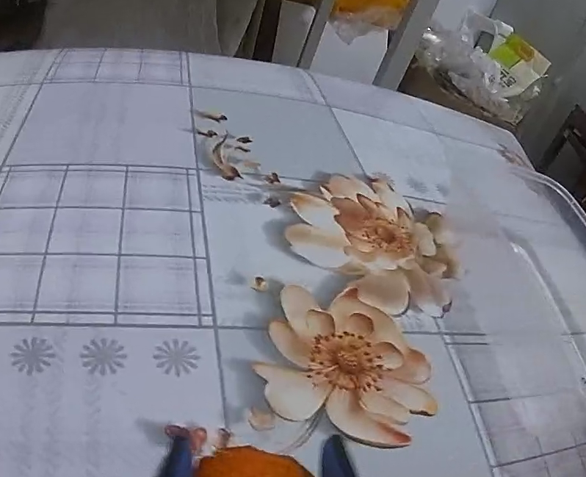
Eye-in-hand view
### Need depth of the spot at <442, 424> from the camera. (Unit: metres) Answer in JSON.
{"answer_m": 0.153}

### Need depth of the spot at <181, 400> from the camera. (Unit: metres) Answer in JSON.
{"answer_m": 0.130}

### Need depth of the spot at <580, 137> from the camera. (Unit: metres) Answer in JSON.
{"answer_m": 1.201}

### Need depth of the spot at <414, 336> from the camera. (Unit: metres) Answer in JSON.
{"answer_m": 0.181}

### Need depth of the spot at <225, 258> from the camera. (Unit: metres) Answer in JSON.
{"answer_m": 0.181}

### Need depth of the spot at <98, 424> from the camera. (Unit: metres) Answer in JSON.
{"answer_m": 0.115}

